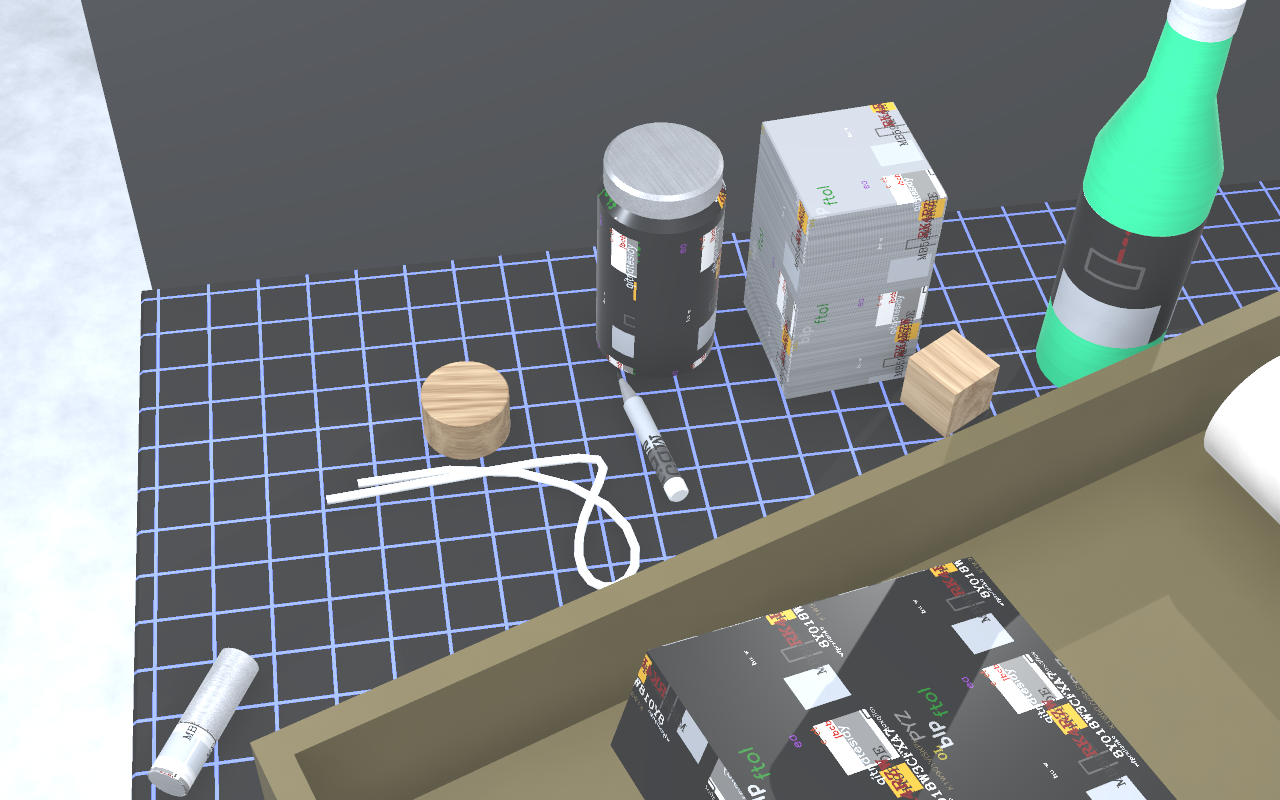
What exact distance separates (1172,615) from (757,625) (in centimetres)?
23.0

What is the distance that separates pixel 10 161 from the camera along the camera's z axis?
6.844 feet

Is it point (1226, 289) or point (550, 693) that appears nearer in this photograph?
point (550, 693)

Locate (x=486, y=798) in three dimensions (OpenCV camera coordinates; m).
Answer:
(-0.064, 0.167, 0.740)

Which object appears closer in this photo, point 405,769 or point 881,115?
point 405,769

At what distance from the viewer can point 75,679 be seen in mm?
1613

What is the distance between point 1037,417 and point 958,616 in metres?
0.114

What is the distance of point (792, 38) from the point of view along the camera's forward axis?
100.7 cm

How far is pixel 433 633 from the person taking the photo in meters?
0.798

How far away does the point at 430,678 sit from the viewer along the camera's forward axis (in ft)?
2.278

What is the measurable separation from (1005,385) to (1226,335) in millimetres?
119

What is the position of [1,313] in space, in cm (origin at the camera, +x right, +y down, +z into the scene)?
(-69.4, -9.4, 192.0)

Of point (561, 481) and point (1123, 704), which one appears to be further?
point (561, 481)

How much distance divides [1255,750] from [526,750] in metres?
0.316

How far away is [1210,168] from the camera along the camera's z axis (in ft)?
2.631

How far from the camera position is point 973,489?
80.6 centimetres

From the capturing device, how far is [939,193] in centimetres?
82.1

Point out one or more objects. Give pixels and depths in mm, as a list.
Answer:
- cube (949,383): 867 mm
